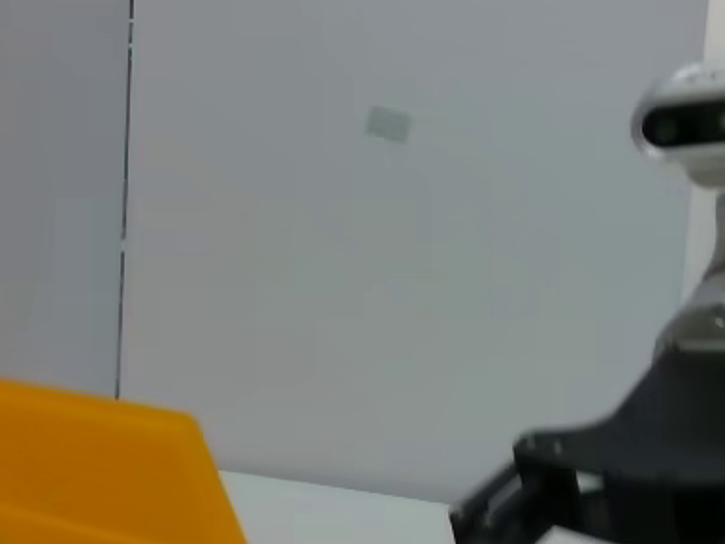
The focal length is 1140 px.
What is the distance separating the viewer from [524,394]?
80.8 centimetres

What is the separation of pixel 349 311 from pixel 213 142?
15.9 cm

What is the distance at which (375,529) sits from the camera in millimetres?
743

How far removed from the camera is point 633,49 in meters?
0.77

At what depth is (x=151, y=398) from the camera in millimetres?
866

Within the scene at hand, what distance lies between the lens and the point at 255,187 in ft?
2.73

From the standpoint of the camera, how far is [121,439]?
1.669 ft

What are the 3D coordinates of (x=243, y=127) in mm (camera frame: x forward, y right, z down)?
(830, -86, -106)

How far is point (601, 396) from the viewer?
797 mm

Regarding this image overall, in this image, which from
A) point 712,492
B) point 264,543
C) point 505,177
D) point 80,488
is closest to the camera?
point 712,492

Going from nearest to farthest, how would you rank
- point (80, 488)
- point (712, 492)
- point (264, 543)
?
point (712, 492), point (80, 488), point (264, 543)

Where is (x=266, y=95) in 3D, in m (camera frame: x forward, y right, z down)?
(0.824, -0.069, -0.128)

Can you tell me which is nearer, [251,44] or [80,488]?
[80,488]

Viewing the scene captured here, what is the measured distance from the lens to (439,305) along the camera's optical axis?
0.81 metres

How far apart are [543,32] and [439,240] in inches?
6.09

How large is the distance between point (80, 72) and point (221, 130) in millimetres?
111

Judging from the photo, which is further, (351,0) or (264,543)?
(351,0)

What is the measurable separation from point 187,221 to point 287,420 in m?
0.17

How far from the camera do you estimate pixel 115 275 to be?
33.61 inches

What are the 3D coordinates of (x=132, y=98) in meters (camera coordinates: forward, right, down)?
(0.845, -0.170, -0.129)

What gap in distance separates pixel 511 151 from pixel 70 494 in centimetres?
40.5

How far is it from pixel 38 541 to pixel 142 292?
35.0cm

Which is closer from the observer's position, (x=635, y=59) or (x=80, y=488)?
(x=80, y=488)
